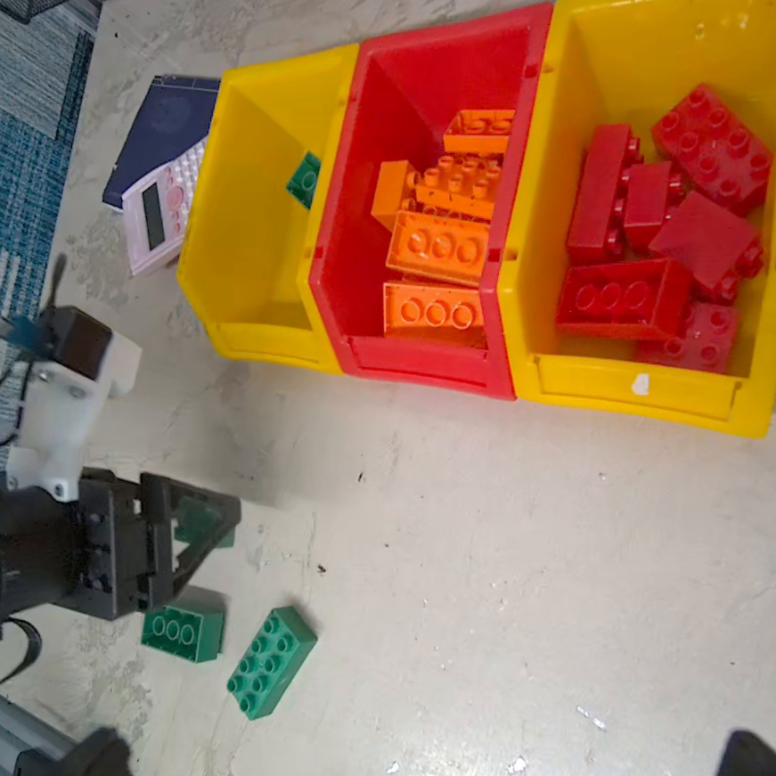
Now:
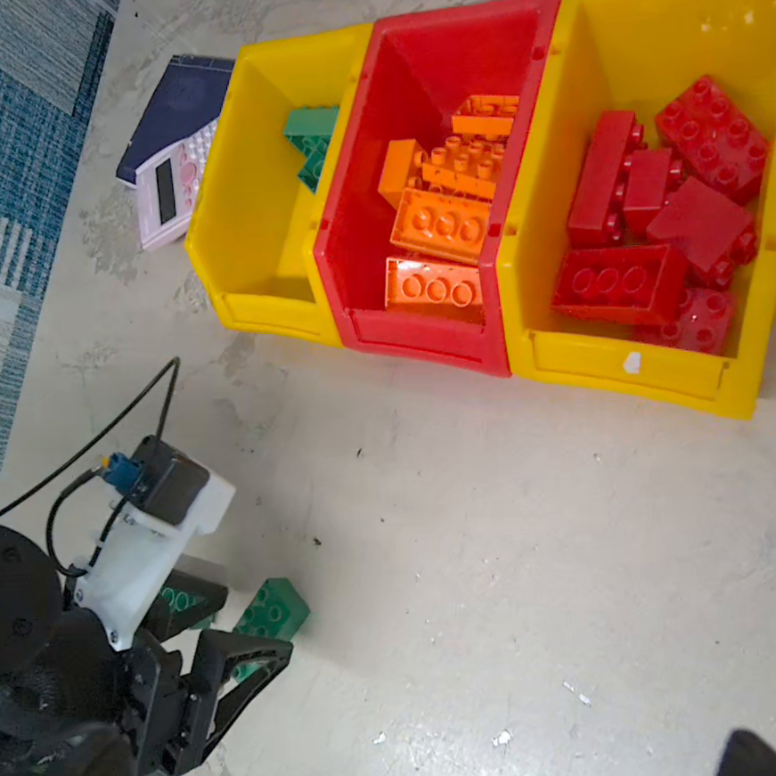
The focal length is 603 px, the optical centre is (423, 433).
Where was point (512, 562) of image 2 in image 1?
[521, 585]
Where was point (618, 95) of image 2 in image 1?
[613, 108]
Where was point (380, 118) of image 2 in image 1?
[371, 139]
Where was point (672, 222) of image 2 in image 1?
[674, 237]
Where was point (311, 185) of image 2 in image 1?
[303, 211]
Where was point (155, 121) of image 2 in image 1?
[140, 143]
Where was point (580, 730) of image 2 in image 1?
[597, 755]
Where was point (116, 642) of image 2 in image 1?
moved
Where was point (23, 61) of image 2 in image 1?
[3, 87]
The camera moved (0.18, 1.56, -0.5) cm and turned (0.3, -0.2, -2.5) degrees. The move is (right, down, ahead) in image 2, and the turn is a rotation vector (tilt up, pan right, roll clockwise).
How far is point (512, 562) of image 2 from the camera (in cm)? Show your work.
In image 1: (521, 585)
Lens distortion: small, but non-square pixels can throw off triangulation
Depth by eye ≈ 34.5 cm
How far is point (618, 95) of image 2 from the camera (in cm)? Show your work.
In image 1: (613, 108)
Lens distortion: small, but non-square pixels can throw off triangulation
Depth by eye ≈ 34.2 cm
